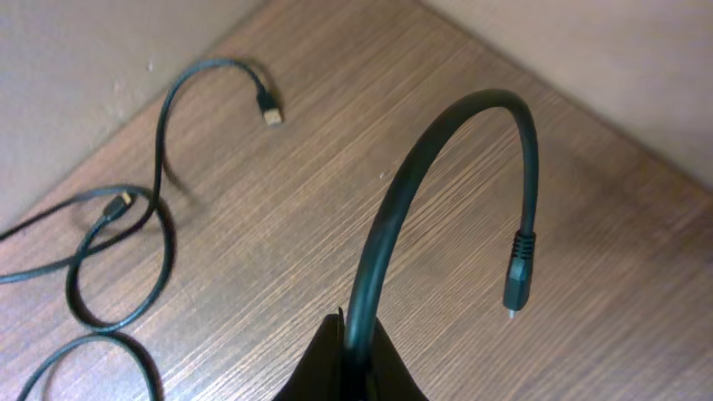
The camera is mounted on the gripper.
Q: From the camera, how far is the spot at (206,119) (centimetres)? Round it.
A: Measured from the camera, the spot at (206,119) is 33 centimetres away.
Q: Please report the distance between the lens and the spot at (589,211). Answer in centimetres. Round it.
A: The z-distance from the camera to the spot at (589,211) is 24 centimetres.
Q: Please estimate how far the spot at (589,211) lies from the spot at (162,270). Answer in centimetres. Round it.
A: A straight line from the spot at (589,211) to the spot at (162,270) would be 32 centimetres long.
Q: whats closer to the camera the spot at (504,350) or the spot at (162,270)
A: Of the two, the spot at (504,350) and the spot at (162,270), the one nearest the camera is the spot at (504,350).
